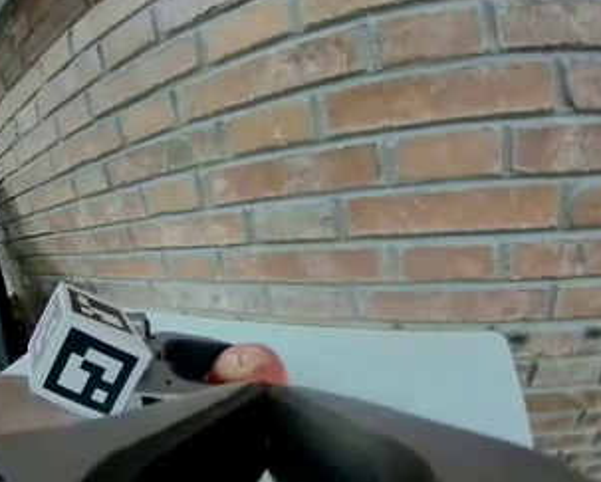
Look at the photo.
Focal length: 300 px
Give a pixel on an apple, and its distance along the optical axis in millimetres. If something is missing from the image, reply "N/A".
(x=242, y=363), 272 mm
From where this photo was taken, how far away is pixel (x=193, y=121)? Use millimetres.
Approximately 353 mm.
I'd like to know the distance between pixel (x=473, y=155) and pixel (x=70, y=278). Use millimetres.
Approximately 838 mm.
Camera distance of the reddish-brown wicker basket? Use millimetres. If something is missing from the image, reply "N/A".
N/A
